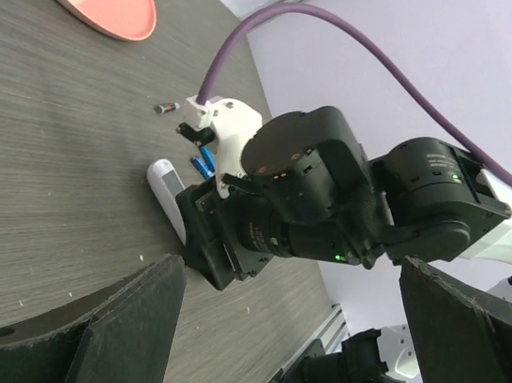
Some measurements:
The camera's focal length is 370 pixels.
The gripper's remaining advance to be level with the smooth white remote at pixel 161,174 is 19.1 centimetres.
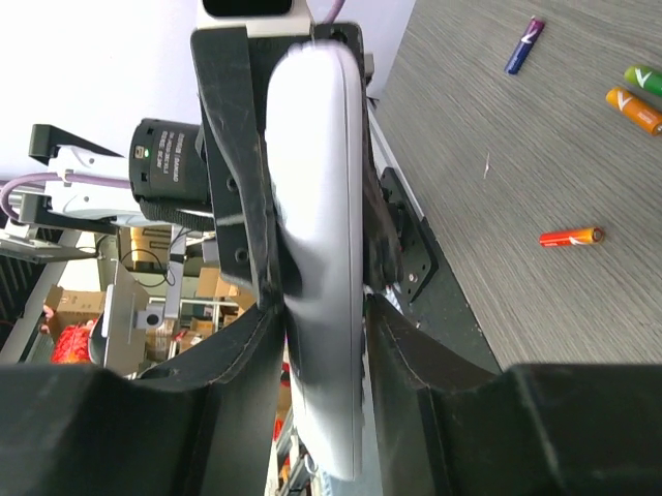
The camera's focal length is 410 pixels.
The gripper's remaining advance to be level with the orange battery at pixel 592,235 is 8.6 centimetres.
